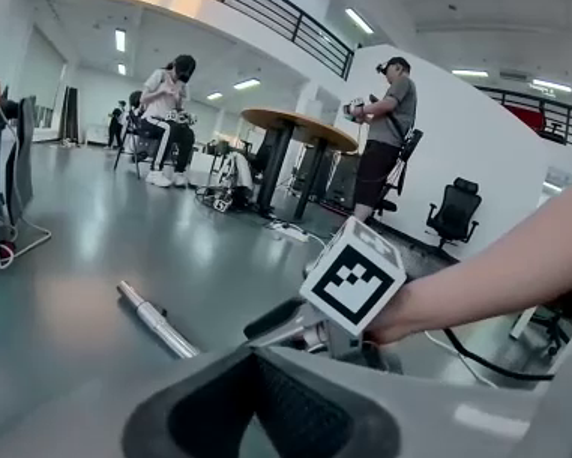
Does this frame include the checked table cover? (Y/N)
N

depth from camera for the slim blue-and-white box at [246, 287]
can't see any slim blue-and-white box

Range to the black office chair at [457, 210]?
~9.4 feet

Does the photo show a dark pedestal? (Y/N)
Y

